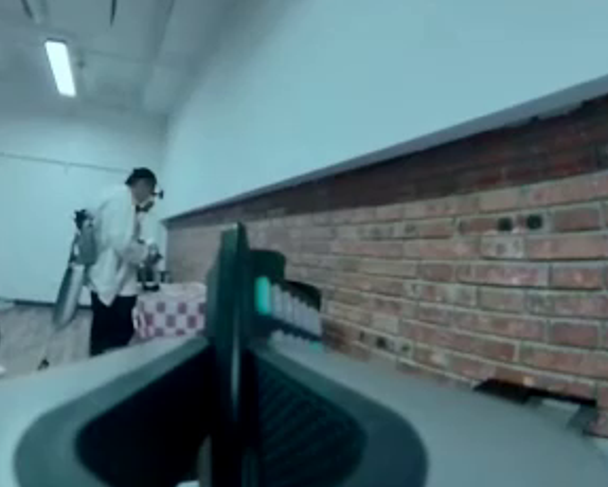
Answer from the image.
Query: How far is the surface at 405,128 from me, looking through this camera? In meters, please. Digits only.
Result: 0.81
Query: How far is the surface at 5,51 from me, looking through this camera? In meters, please. Digits only.
Result: 2.36
Query: How far is the surface at 308,223 from me, looking through this camera? In meters, please. Digits only.
Result: 1.42
Query: How far is the surface at 494,282 from me, looking through this camera? In meters, please. Digits only.
Result: 0.75
Query: How far is the surface at 259,87 from me, looking through this camera? In meters, please. Digits only.
Result: 1.55
Query: How far is the surface at 140,250 from me, looking through this camera? In meters, please. Digits only.
Result: 1.93
Query: I need the actual distance from the surface at 494,282 to the surface at 5,51, not the on-screen one. In meters, please. Digits only.
Result: 4.99
